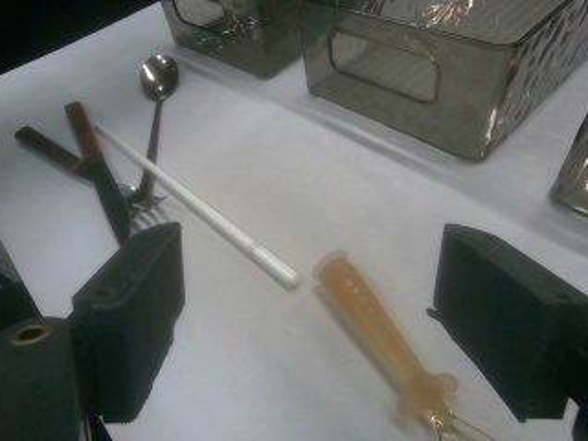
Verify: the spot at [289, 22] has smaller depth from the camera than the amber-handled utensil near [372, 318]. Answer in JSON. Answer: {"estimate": false}
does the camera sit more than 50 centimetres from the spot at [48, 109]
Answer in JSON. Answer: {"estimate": false}
